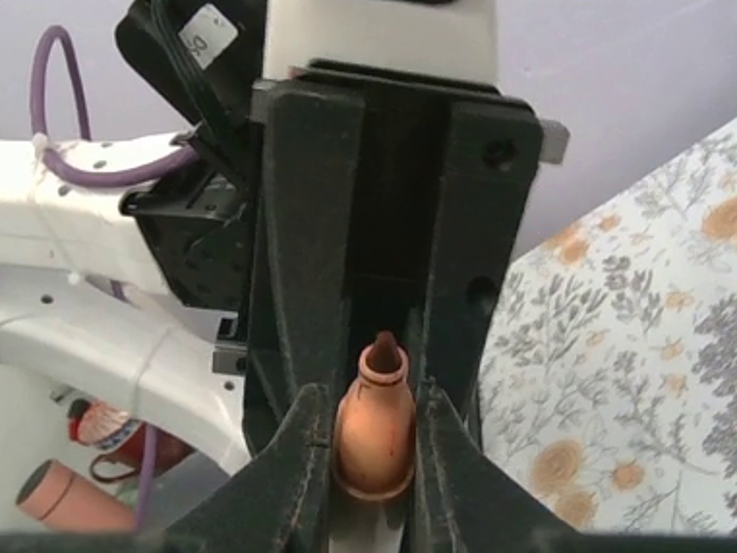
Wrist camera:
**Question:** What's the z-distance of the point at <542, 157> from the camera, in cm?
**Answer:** About 18.7 centimetres from the camera.

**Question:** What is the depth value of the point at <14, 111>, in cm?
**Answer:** 71.3 centimetres, roughly.

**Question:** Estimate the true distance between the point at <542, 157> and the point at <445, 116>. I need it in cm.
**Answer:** They're about 2.6 centimetres apart.

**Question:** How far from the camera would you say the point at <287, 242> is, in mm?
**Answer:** The camera is 173 millimetres from the point at <287, 242>.

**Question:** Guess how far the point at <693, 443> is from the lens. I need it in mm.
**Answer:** The camera is 424 millimetres from the point at <693, 443>.

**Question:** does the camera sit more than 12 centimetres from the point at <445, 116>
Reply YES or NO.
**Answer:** YES

